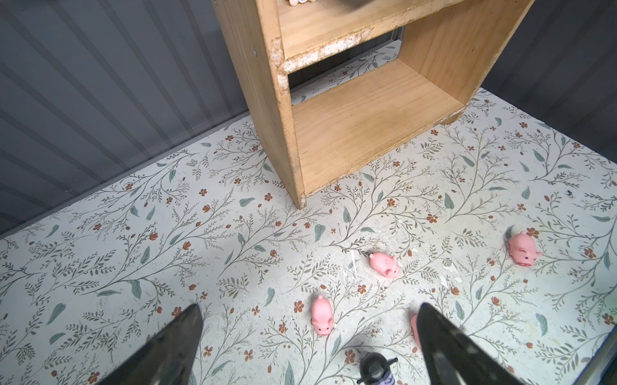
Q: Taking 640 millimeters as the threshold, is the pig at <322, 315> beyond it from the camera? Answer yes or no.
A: no
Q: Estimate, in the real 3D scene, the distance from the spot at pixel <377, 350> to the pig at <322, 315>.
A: around 90 millimeters
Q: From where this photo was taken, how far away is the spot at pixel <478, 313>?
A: around 323 millimeters
